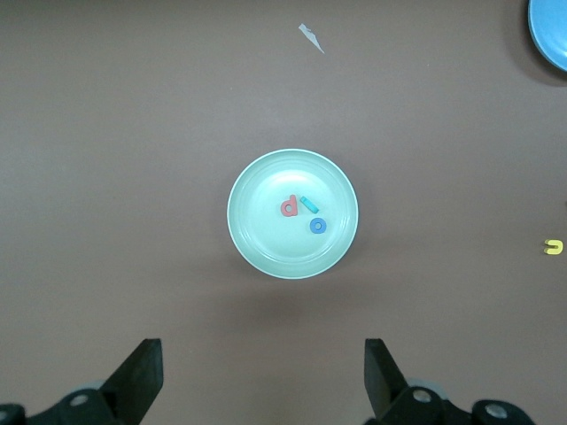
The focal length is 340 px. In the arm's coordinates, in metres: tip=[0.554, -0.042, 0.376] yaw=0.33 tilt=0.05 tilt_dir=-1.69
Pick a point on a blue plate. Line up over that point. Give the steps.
Blue plate: pixel (292, 212)
Where the gripper would land: (285, 223)
Offset right in the picture ≈ 0.012 m
Offset up in the picture ≈ 0.016 m
Picture right, in the arm's axes = (cos(yaw), sin(yaw)) = (cos(0.33), sin(0.33)) = (0.946, 0.324)
Picture up, in the arm's axes = (-sin(yaw), cos(yaw)) = (-0.324, 0.946)
Move = offset right · picture right + offset up · picture up = 0.012 · (0.946, 0.324) + 0.016 · (-0.324, 0.946) = (0.006, 0.019) m
Target = tip + move = (0.554, -0.042) + (0.006, 0.019) = (0.560, -0.023) m
Distance to move = √(0.006² + 0.019²) = 0.01992 m
Lined up to begin with (within 0.02 m)? 0.01992 < 0.02, so yes
